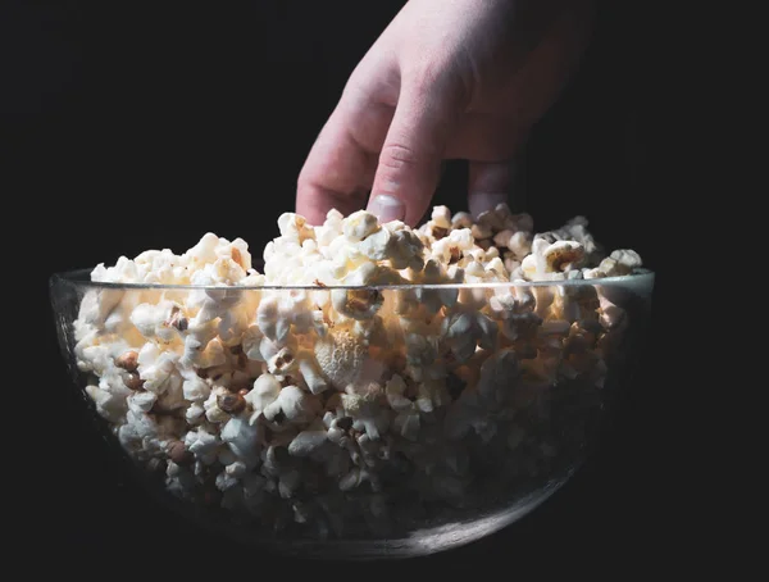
### What's the depth to point (464,322) in centimeters? Format: JSON
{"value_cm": 50.4}

### How far does the camera sit from the transparent glass bowl near (373,414) in centimeters? Format: JSON
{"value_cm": 50.3}

### Estimate the camera's range to point (509,477). [centimeters] Format: JSON
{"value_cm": 53.1}

### How far away from the viewer does point (178,266) sit in centimeters? Format: JSON
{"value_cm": 57.3}

### Estimate the distance that separates point (509,477) and the transparent glass bowl near (373,414). [centimeters] Format: JSON
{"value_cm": 6.3}

### Say the depth of point (546,423). [centimeters] Format: JSON
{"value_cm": 52.7}

### Not the pixel distance, the real one: how far is point (546,423) from point (178,266) in centimeters? Format: JSON
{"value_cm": 16.1}

